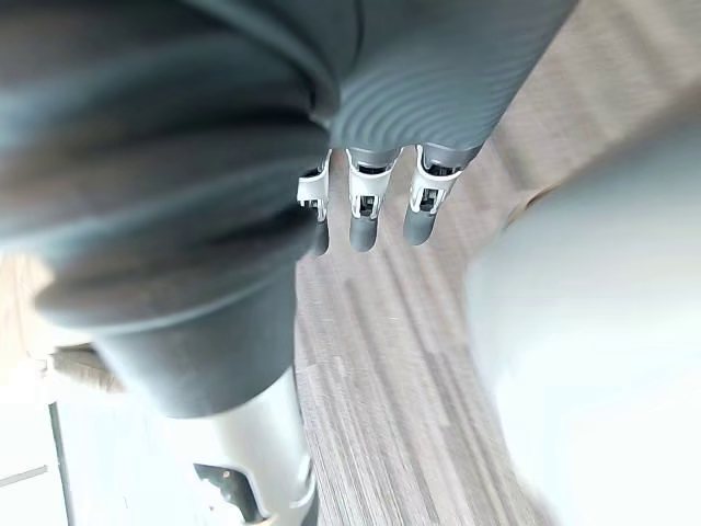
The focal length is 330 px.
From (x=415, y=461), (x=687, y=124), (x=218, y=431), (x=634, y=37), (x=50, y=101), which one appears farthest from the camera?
(x=415, y=461)

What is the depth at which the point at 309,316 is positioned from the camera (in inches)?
32.96

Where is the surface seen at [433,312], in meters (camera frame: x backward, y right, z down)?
(-0.646, 0.178, 0.070)

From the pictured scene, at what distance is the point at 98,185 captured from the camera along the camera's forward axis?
4.1cm

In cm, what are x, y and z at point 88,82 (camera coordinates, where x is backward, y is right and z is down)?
(-3.6, -2.8, -2.1)

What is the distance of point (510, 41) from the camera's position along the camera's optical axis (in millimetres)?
66

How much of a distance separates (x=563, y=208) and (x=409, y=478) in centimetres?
68.9

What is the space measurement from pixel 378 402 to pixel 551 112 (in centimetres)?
62.2

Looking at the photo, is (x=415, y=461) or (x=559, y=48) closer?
(x=559, y=48)

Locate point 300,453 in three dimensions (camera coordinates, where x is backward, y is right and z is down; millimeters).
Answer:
(-73, -9, 39)

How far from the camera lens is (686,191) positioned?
11.9 centimetres

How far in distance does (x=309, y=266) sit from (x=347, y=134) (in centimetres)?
74.9

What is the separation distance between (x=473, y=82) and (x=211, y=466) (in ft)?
0.323

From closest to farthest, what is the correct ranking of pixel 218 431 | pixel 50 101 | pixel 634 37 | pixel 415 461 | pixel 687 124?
pixel 50 101 → pixel 218 431 → pixel 687 124 → pixel 634 37 → pixel 415 461

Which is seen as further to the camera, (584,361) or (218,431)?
(584,361)

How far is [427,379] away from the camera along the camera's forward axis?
0.656 m

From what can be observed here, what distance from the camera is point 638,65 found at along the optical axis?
449 millimetres

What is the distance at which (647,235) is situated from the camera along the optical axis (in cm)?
12.7

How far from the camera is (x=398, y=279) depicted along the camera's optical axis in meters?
0.690

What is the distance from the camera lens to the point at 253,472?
0.064 meters

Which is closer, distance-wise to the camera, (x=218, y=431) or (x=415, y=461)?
(x=218, y=431)

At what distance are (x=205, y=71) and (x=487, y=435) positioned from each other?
2.248ft

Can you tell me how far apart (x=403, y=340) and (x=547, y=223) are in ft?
1.773
